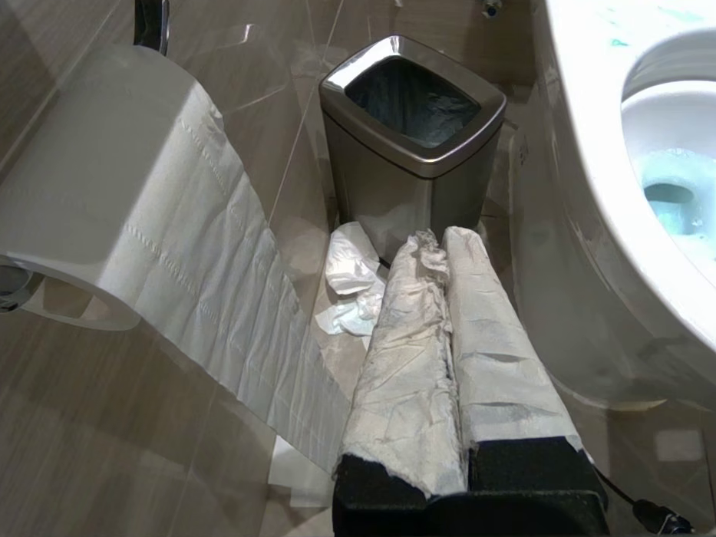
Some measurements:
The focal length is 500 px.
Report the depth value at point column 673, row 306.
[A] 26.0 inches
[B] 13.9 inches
[B]

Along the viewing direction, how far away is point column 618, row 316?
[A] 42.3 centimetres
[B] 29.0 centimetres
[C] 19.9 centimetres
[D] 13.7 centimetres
[A]

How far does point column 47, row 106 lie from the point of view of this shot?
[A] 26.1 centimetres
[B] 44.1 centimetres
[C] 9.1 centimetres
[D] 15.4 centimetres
[A]

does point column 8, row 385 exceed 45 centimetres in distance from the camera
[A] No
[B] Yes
[A]

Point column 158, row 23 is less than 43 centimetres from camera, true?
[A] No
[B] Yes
[B]

